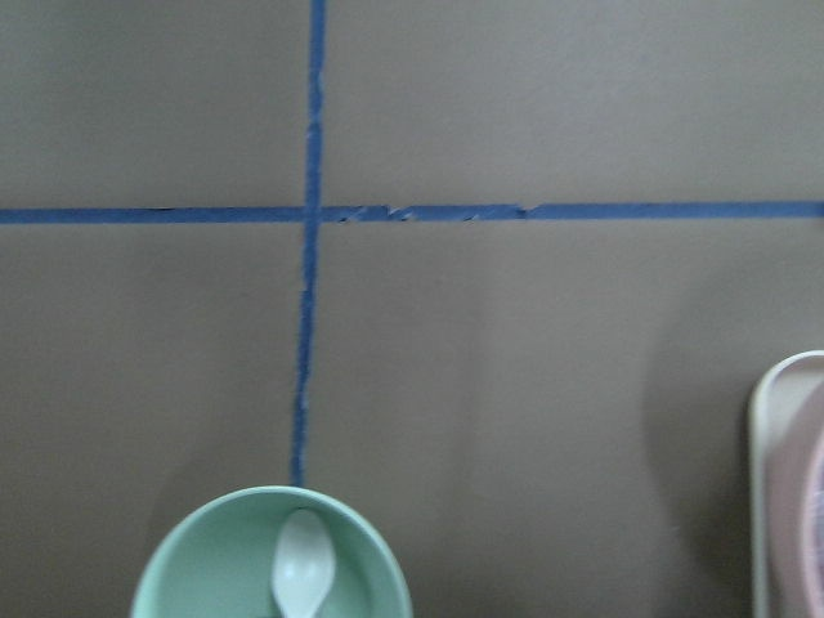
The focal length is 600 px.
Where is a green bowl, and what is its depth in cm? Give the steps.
Pixel: (168, 567)
Edge pixels: (156, 551), (392, 551)
Size in the image = 392 − 156 = 236 px
Actual size ≈ 11.6 cm
Depth = focal length × actual size ÷ size in the image = 600 × 11.6 ÷ 236 = 29.5 cm
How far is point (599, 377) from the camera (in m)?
0.347
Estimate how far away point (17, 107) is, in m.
0.393
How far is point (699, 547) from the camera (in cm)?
33.1
